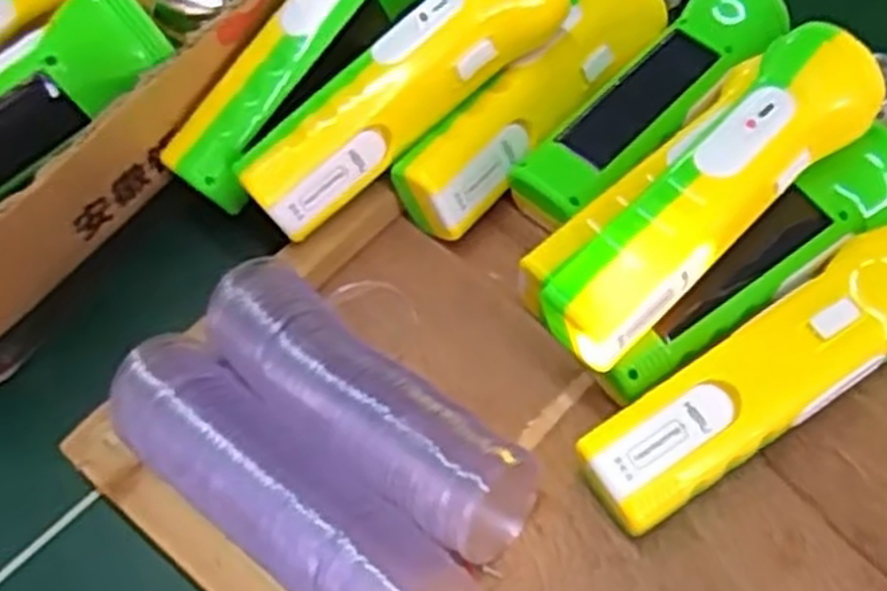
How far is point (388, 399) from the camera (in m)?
0.354
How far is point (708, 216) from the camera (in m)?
0.350
